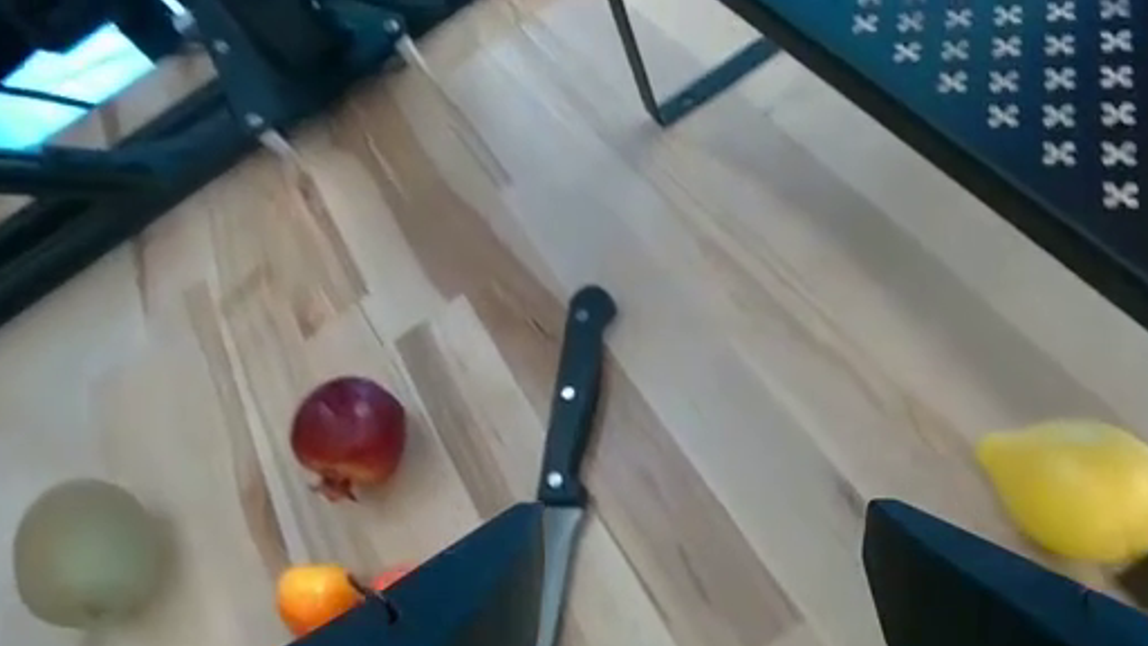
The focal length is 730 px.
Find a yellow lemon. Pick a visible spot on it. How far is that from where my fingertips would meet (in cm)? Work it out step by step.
Where the fingertips would meet: pixel (721, 529), depth ≈ 10.9 cm
Yellow lemon: pixel (1079, 490), depth ≈ 22.4 cm
Forward = object depth - fingertip depth = 22.4 - 10.9 = 11.5 cm
Right of the fingertips ≈ 12.2 cm
Down from the fingertips ≈ 0.8 cm
Distance = √(forward² + right² + down²) = √(11.5² + 12.2² + 0.8²) = 16.8 cm
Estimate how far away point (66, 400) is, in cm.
43.1
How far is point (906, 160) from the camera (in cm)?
33.5
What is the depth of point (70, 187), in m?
0.448
